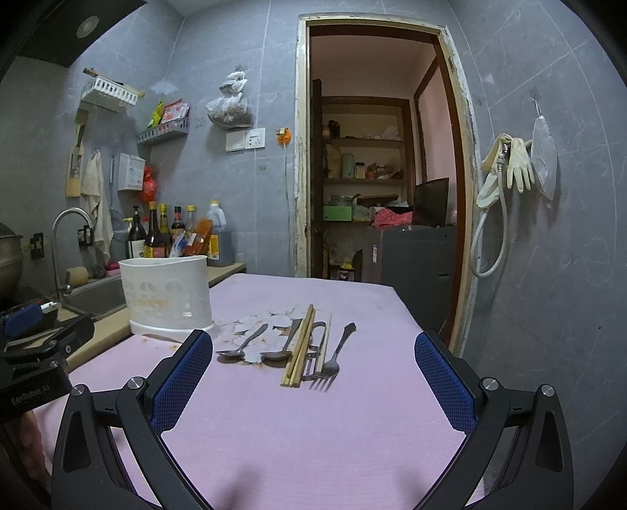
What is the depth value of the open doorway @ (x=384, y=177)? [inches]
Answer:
Approximately 79.7 inches.
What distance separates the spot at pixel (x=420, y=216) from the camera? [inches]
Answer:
59.9 inches, roughly.
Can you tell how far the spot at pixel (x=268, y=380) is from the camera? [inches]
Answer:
Close to 10.1 inches.
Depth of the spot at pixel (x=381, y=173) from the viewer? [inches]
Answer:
Somewhere near 80.1 inches.
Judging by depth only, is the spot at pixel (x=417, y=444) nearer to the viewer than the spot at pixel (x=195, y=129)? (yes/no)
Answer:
Yes.
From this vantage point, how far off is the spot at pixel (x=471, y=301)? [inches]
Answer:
Close to 33.6 inches.
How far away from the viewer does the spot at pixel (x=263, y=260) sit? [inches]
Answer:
The spot at pixel (x=263, y=260) sits about 37.3 inches away.
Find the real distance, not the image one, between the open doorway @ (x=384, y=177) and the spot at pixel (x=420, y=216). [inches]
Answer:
It comes to 26.9 inches.
